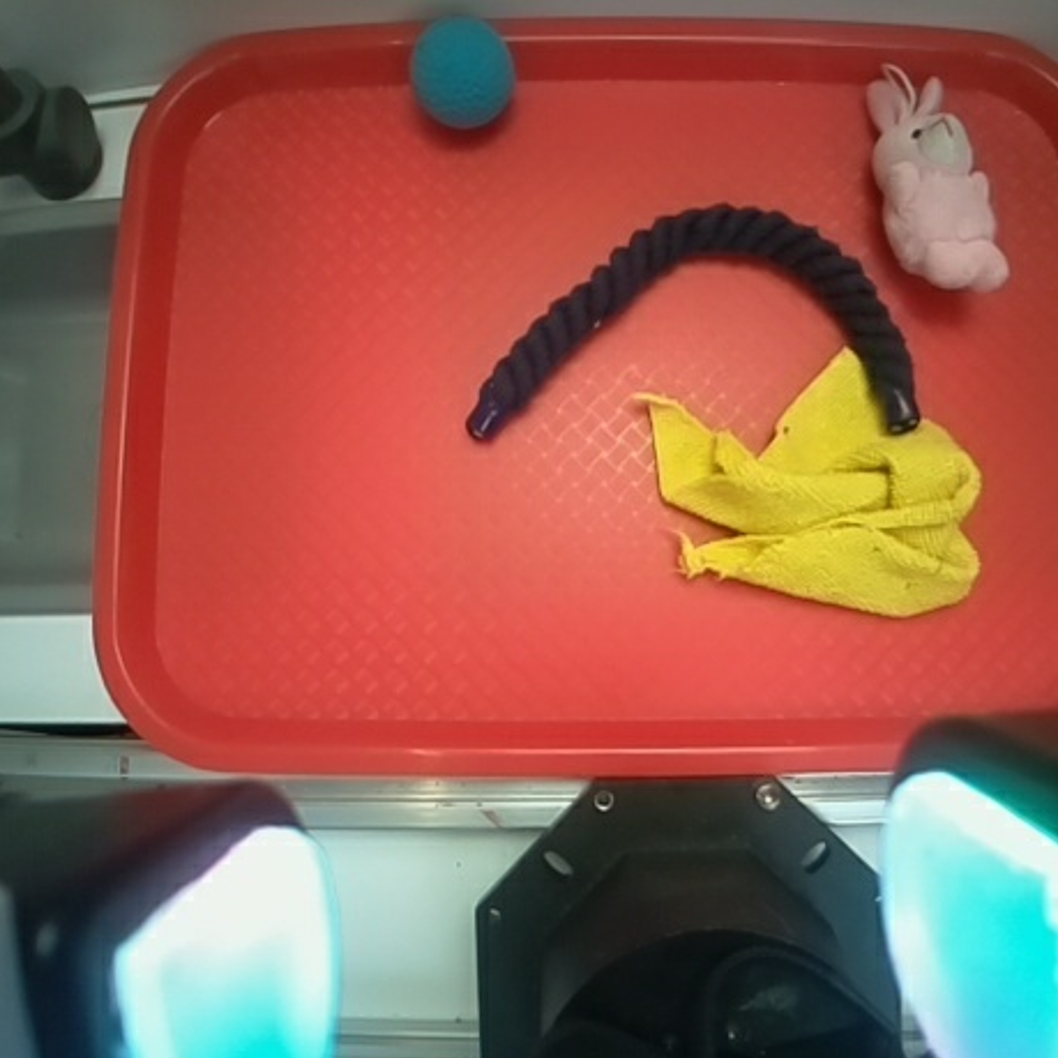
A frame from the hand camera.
Query: Tell me the width of the pink plush bunny at (939, 197) in the real world. In cm, please. Tell me briefly.
Result: Around 3.7 cm, I'd say.
Query: How far do you reckon the teal crocheted ball at (462, 70) is from the yellow cloth at (842, 492) (cm)? Tell me briefly.
Result: They're about 21.9 cm apart.
Query: Can you measure the pink plush bunny at (939, 197) to the red tray at (330, 600) (cm)? Tell me briefly.
Result: It comes to 28.1 cm.
